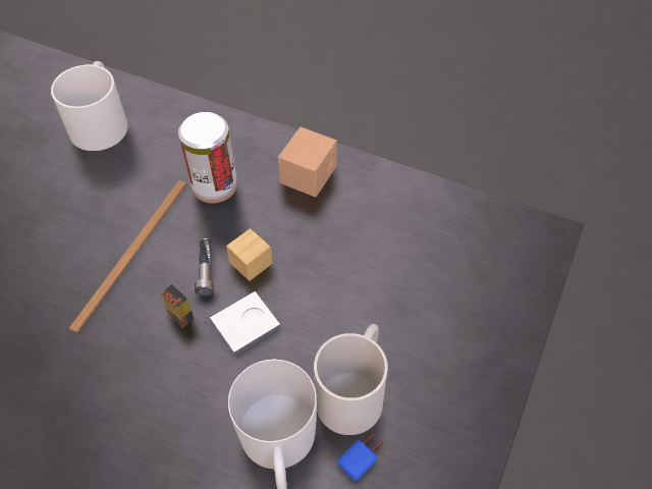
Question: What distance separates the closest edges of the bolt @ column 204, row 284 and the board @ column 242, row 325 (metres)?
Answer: 0.030

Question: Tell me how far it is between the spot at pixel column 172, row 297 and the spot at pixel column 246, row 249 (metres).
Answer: 0.116

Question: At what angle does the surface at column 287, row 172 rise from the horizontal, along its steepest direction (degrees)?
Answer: 90

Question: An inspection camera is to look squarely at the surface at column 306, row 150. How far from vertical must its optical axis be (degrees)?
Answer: 0

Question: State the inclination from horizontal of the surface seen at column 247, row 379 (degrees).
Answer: 89

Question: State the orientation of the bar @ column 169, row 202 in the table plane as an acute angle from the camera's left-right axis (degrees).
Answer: 65

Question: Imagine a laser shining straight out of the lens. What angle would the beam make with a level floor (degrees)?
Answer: 55

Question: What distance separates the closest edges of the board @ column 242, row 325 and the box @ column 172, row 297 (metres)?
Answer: 0.022

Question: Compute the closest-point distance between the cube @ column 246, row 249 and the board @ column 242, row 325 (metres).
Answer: 0.023

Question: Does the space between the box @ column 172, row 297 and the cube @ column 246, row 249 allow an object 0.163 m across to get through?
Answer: No

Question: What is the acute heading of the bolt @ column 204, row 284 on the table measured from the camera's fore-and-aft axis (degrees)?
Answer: 3

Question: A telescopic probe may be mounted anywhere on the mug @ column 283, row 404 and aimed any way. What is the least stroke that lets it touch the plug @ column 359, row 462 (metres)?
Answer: 0.034

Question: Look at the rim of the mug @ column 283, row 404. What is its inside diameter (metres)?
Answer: 0.091

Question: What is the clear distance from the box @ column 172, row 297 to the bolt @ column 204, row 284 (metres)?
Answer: 0.024

